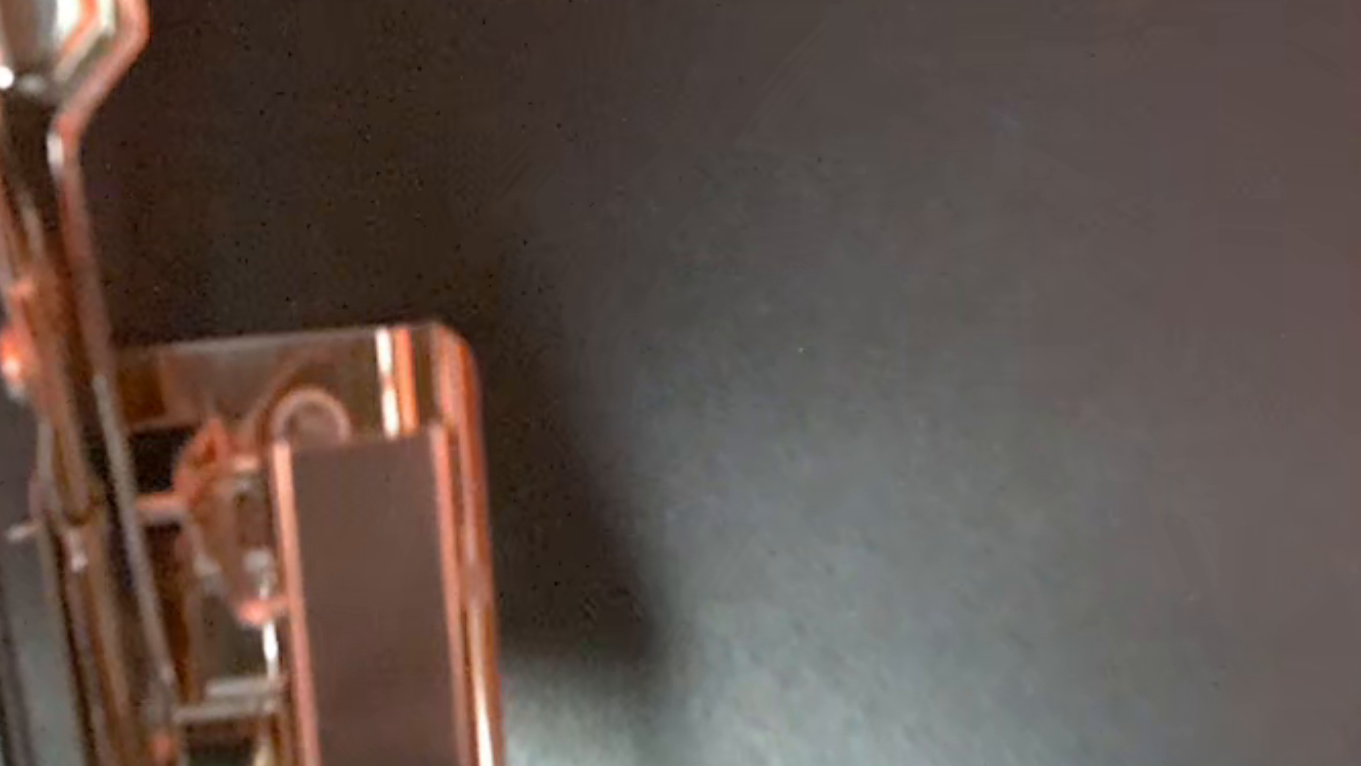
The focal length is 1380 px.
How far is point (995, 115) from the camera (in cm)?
10.2
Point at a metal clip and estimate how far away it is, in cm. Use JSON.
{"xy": [273, 590], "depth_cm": 9.2}
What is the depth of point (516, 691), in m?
0.109
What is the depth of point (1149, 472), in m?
0.111
